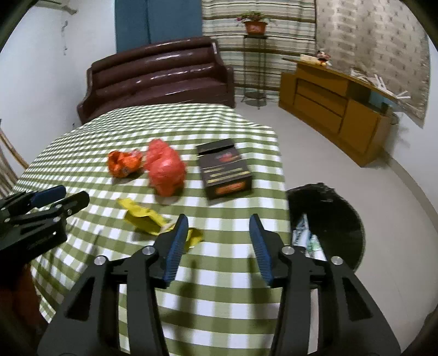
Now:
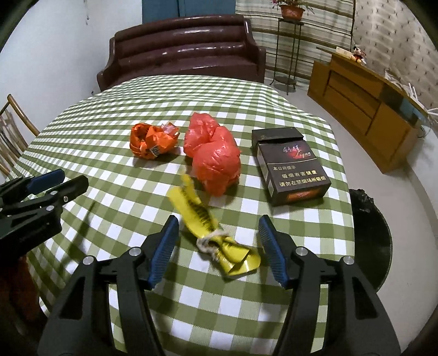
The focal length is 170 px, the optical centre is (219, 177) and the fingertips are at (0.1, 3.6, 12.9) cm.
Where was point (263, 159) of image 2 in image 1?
[199, 166]
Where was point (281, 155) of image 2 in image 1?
[214, 161]
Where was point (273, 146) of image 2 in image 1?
[208, 155]
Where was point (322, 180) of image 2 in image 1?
[245, 174]
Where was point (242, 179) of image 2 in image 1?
[188, 183]
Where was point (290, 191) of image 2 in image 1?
[215, 185]
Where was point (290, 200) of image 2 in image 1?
[220, 193]
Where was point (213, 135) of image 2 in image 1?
[162, 154]
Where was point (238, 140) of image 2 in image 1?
[186, 156]
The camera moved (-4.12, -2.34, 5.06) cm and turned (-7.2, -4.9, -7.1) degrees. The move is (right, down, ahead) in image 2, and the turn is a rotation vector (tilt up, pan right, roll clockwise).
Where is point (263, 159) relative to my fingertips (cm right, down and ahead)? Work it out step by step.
Same point in image 1: (199, 166)
Lens distortion: small
Corrected for the turn = (199, 166) rotated by (7.2, 4.9, 7.1) degrees = (216, 143)
Shift in x = 216 − 263 = -47 px
Pixels from centre = 216 − 219 = -3 px
Depth = (focal length × move right − pixels from centre × move ahead) / shift = (170 × (-4.12) − (-3) × 5.06) / (-47) = (-700.4 − (-15.18)) / (-47) = -685.22 / (-47) = 14.6 cm
Right of the camera = (x − centre x) × depth / focal length = (263 − 219) × 14.6 / 170 = 3.8 cm
Down from the camera = (y − centre y) × depth / focal length = (159 − 177) × 14.6 / 170 = -1.5 cm
From the fingertips = (right, down, depth) − fingertips = (3.8, -1.5, 14.6) − (0.1, 3.6, 12.9) = (3.7, -5.1, 1.7) cm
Between the fingers? no
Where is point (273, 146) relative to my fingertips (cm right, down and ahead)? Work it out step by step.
Same point in image 1: (208, 155)
Lens distortion: small
Corrected for the turn = (208, 155) rotated by (7.2, 4.9, 7.1) degrees = (227, 133)
Shift in x = 227 − 273 = -46 px
Pixels from centre = 227 − 219 = 8 px
Depth = (focal length × move right − pixels from centre × move ahead) / shift = (170 × (-4.12) − 8 × 5.06) / (-46) = (-700.4 − 40.48) / (-46) = -740.88 / (-46) = 16.1 cm
Right of the camera ≈ 5.4 cm
Down from the camera ≈ -3.1 cm
From the fingertips = (right, down, depth) − fingertips = (5.4, -3.1, 16.1) − (0.1, 3.6, 12.9) = (5.3, -6.7, 3.2) cm
Between the fingers? no
